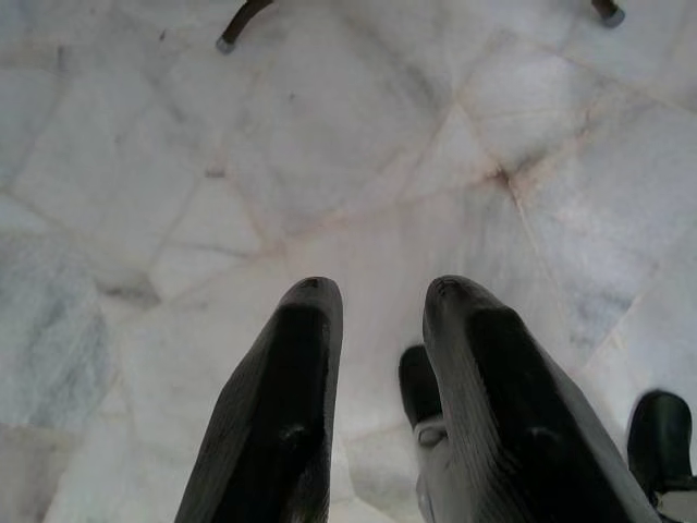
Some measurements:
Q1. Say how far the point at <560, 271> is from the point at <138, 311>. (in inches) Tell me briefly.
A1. The point at <138, 311> lies at a distance from the point at <560, 271> of about 26.9 inches.

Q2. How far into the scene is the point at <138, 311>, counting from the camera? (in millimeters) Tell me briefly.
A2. Looking through the camera, the point at <138, 311> is about 746 millimeters away.

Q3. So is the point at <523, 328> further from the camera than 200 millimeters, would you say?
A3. nope

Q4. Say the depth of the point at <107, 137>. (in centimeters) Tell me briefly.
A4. Along the camera's viewing axis, the point at <107, 137> is 82.3 centimeters out.

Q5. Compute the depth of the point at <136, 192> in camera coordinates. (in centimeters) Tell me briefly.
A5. From where the picture was taken, the point at <136, 192> is about 79.2 centimeters away.

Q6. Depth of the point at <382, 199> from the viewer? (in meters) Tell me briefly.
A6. The point at <382, 199> has a depth from the camera of 0.707 meters.

